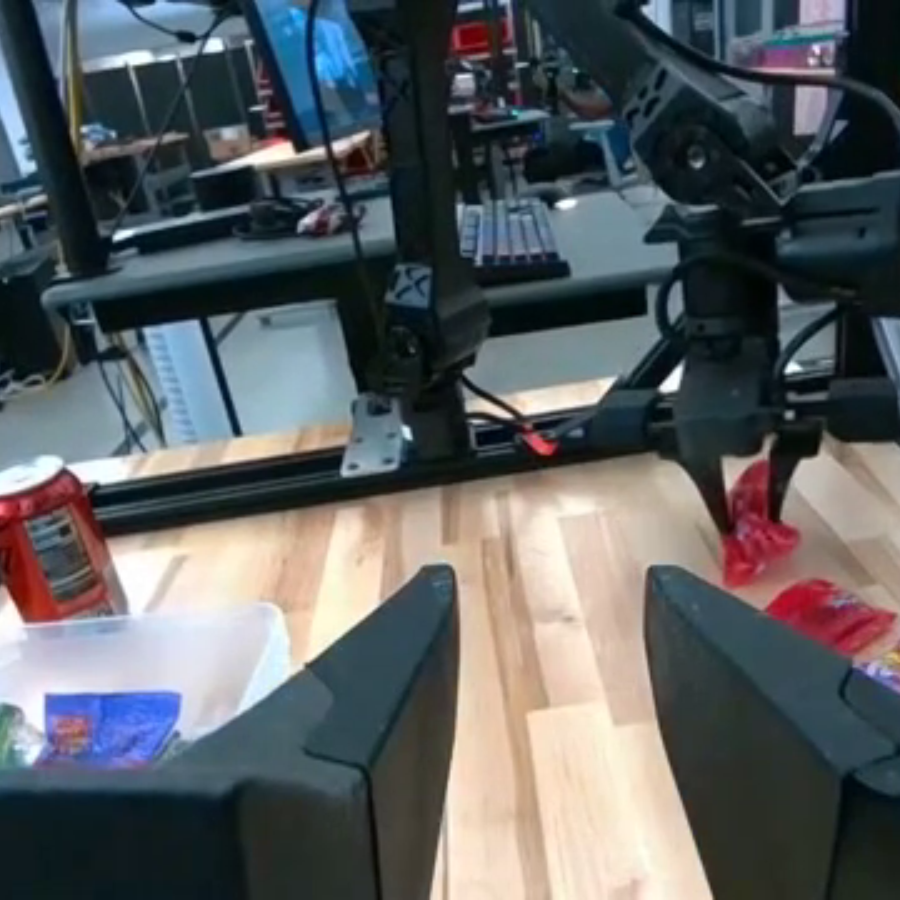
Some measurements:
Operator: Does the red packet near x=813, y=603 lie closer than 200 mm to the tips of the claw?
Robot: no
